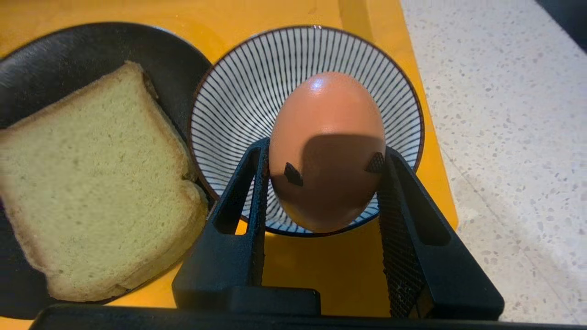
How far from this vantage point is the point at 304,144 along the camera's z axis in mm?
96

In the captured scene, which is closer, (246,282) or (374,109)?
(246,282)

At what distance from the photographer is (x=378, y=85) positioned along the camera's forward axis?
6.68 inches

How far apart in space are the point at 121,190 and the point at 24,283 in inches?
2.96

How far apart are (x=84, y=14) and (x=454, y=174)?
326mm

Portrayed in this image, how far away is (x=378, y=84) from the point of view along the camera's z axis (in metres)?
0.170

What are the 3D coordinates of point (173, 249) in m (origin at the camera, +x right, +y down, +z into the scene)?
(-0.066, 0.046, 0.162)

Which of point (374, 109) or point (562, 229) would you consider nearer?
point (374, 109)

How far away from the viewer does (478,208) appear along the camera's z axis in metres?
0.194

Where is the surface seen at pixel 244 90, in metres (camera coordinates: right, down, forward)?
(-0.030, -0.045, 0.177)

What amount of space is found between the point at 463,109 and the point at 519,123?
0.040 m

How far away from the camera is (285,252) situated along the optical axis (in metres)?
0.185

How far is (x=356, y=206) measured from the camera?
113 mm

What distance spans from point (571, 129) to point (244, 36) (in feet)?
0.836

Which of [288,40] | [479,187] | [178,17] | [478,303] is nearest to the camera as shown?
[478,303]

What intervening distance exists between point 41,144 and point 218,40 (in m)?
0.144

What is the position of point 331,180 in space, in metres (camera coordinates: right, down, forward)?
(0.013, 0.005, 0.102)

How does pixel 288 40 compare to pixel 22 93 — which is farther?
pixel 22 93

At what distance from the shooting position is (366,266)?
0.595ft

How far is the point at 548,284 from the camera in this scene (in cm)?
17.8

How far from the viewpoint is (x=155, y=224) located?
164 mm

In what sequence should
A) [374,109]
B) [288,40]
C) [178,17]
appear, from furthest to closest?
[178,17], [288,40], [374,109]

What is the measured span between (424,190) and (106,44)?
24.3cm
